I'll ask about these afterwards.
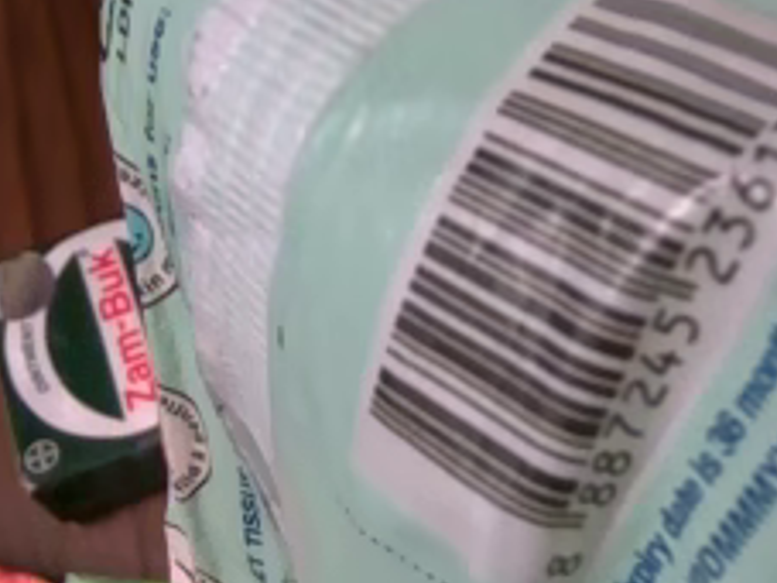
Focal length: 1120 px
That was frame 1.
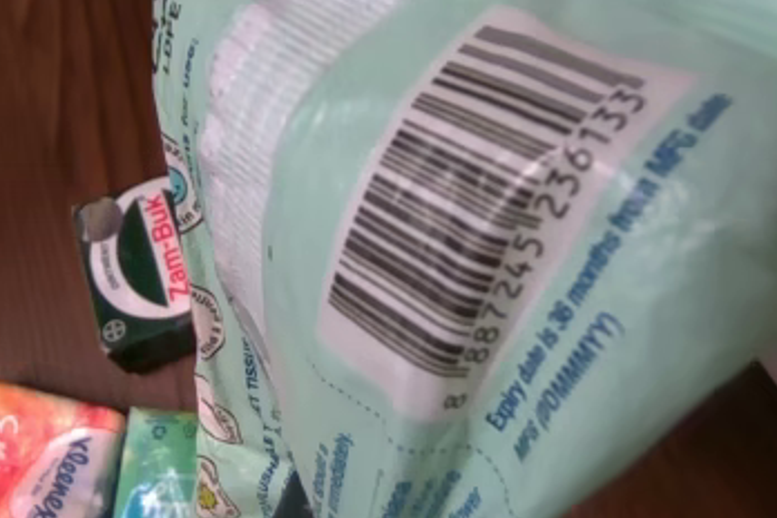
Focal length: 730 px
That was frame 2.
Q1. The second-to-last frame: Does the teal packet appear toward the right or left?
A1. Right

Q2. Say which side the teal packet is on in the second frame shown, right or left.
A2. Right

